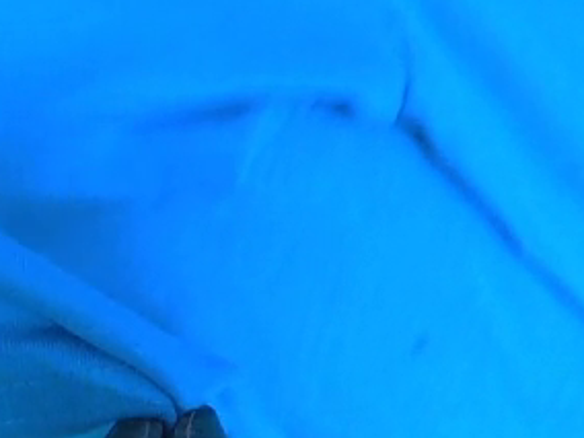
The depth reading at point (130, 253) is 24.2 centimetres.
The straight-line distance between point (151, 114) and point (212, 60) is 2.4 centimetres.
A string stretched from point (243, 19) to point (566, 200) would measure 13.8 centimetres.
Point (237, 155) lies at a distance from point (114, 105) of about 4.1 centimetres.
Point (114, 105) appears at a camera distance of 23.3 centimetres.
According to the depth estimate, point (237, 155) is 25.2 centimetres from the camera.
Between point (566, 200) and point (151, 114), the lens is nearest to point (151, 114).
